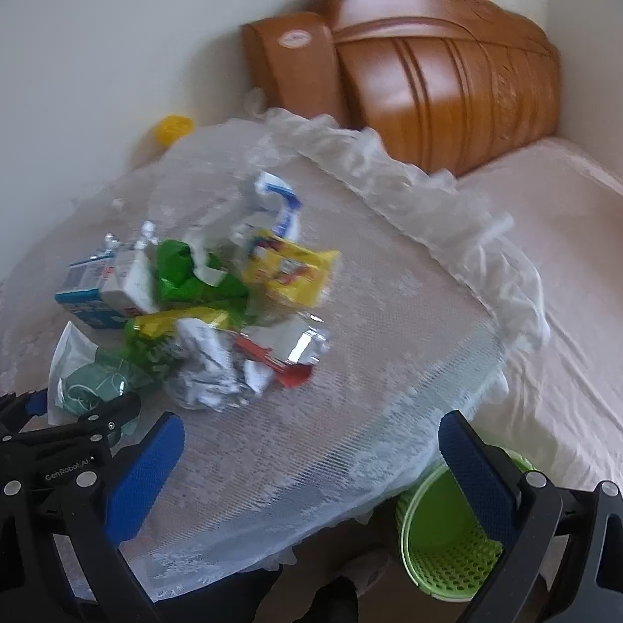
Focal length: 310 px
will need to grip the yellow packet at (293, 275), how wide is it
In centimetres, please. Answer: 4.4 cm
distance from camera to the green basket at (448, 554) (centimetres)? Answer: 48.0 cm.
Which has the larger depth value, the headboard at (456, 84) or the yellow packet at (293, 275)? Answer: The headboard is deeper.
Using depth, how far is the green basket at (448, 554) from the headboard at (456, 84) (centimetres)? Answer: approx 109.0 cm
